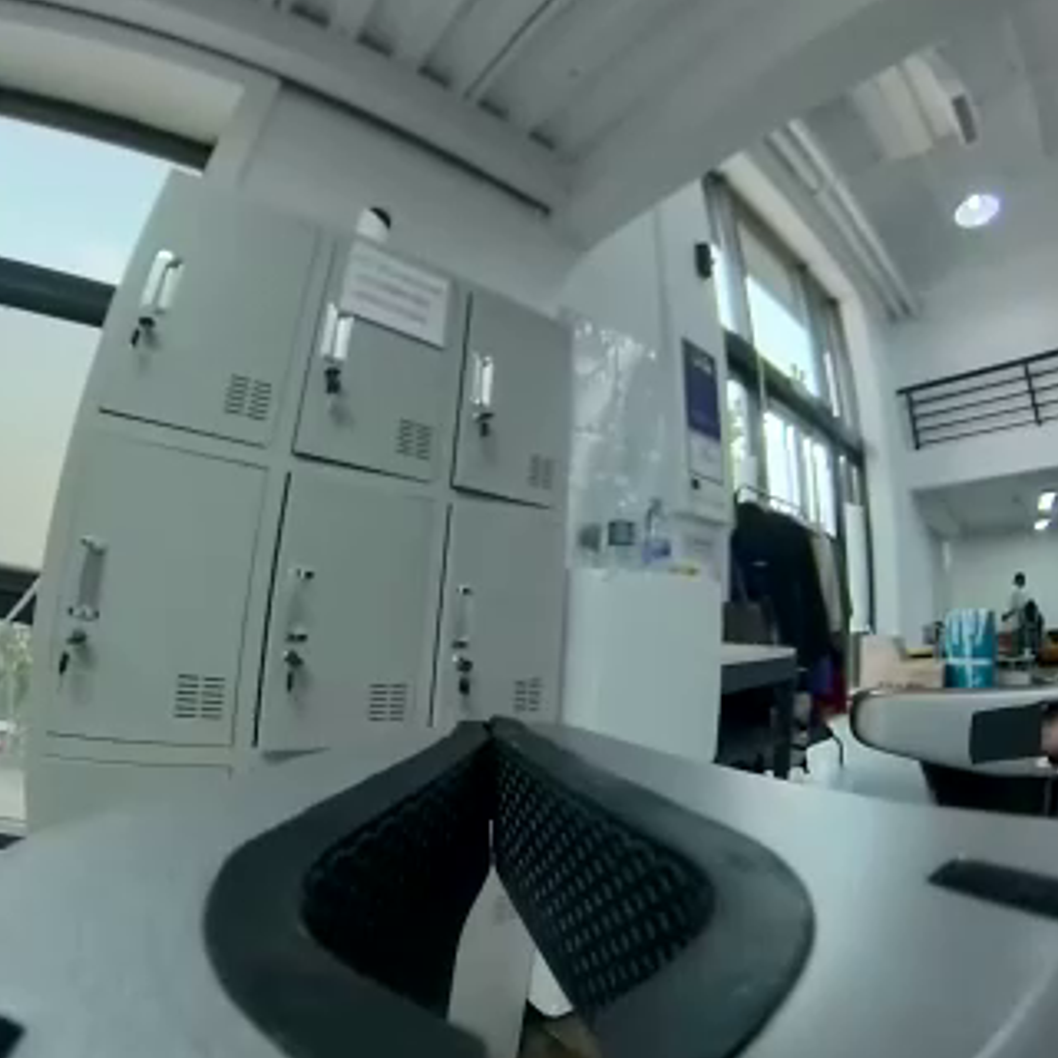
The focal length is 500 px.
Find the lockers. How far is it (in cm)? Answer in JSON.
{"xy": [309, 527], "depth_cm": 75.1}
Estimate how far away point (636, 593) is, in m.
1.03
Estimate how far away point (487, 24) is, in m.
1.28
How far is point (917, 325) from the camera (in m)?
4.57
